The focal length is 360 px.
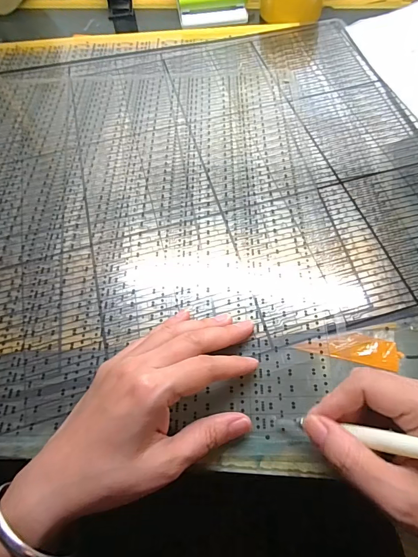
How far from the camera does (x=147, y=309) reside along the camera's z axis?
0.293 m

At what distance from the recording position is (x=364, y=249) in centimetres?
30.7

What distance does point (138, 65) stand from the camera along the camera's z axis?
0.461 m

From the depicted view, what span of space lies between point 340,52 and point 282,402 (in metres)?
0.450

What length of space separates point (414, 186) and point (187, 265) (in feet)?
0.770

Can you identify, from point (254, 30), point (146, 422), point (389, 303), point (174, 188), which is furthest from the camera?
point (254, 30)

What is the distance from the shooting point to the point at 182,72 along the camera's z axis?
447 millimetres

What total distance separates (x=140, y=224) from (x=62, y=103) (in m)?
0.226

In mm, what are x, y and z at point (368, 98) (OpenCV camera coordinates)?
(189, -213, 405)

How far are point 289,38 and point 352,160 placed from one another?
0.798 feet

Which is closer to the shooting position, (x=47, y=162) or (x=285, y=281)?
(x=285, y=281)

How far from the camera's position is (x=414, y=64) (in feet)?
1.458

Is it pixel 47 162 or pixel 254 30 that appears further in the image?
pixel 254 30

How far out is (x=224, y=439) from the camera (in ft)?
0.773

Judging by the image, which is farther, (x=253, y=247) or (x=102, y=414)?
(x=253, y=247)

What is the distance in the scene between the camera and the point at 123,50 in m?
0.481

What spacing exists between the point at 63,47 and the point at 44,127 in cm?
17.2

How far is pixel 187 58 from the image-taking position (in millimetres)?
463

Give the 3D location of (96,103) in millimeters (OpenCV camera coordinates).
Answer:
(-136, -213, 426)

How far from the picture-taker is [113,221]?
335mm

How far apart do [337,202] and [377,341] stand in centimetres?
13.5

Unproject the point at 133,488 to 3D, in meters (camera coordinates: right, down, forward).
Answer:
(-0.041, 0.116, 0.208)

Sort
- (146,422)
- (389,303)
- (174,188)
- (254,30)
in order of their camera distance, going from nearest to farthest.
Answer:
(146,422)
(389,303)
(174,188)
(254,30)
